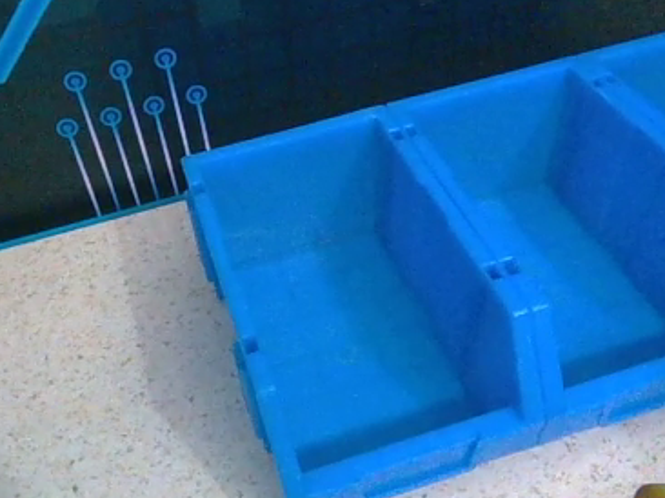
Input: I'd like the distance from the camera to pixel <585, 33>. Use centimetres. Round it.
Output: Approximately 69 centimetres.
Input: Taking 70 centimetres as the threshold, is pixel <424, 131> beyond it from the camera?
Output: no
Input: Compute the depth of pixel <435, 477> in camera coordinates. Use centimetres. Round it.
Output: The camera is 41 centimetres from pixel <435, 477>.
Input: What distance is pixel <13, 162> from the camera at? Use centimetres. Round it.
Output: Close to 57 centimetres.
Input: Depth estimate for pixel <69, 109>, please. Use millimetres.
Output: I'd say 556 millimetres.
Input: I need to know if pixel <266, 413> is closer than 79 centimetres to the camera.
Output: yes
